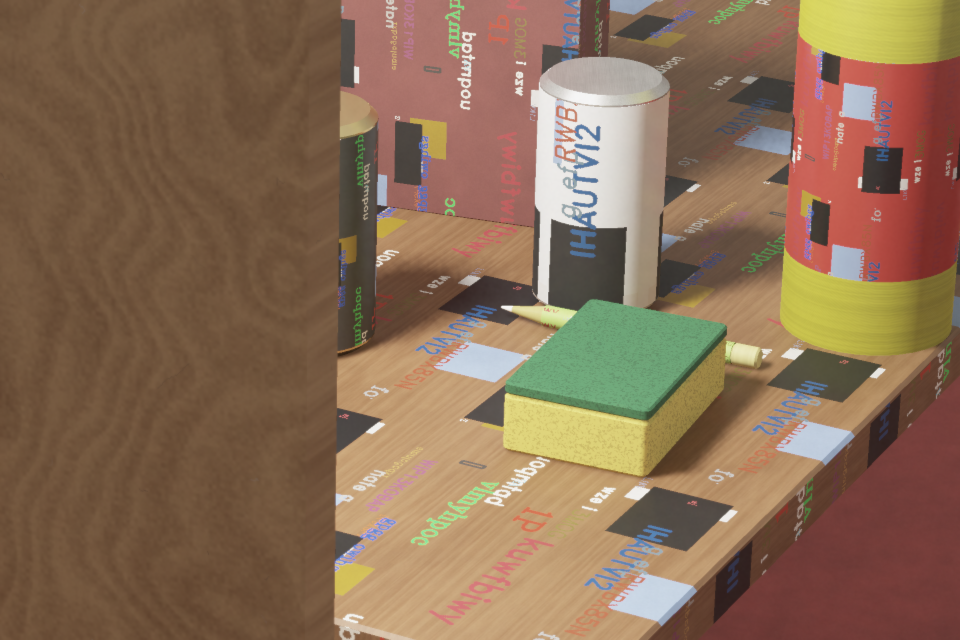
The segment joining the point at (890, 6) and the sponge seen at (615, 387) has a length of 0.8 feet.
Of the point at (38, 113) and the can seen at (600, 183), the one nearer the lens is the point at (38, 113).
Looking through the camera, the sponge seen at (615, 387) is about 5.4 feet away.
The direct distance between the point at (940, 107) and the can seen at (600, 183) works out to 0.6 feet.
